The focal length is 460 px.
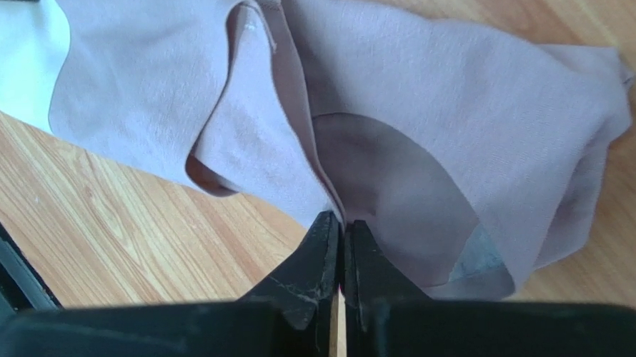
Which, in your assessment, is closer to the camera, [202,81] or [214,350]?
[214,350]

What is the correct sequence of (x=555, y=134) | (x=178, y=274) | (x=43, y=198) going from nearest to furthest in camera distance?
(x=555, y=134)
(x=178, y=274)
(x=43, y=198)

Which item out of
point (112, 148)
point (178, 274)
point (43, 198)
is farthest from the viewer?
point (43, 198)

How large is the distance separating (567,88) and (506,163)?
2.6cm

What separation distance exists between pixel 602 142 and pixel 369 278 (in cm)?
8.0

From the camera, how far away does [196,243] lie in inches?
8.17

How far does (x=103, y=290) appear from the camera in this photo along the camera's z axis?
0.245 m

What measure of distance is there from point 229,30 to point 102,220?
128mm

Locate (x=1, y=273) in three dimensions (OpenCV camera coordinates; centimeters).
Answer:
(-19.1, 5.8, 28.9)

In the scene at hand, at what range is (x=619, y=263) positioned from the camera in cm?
13.3

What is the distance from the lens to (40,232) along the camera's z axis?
0.256m

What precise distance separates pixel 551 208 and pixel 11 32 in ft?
0.732

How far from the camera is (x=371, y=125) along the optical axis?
0.501 ft

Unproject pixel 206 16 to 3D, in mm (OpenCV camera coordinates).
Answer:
(-37, -54, 155)

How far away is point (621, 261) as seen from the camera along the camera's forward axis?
0.133m

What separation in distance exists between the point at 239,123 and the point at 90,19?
3.09 inches

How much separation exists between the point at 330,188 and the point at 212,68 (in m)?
0.058

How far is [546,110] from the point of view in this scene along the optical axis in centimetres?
12.4

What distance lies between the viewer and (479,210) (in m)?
0.134

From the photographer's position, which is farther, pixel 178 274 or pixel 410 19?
pixel 178 274

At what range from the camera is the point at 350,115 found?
0.509ft

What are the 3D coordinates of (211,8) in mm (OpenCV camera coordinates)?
(-35, -56, 154)
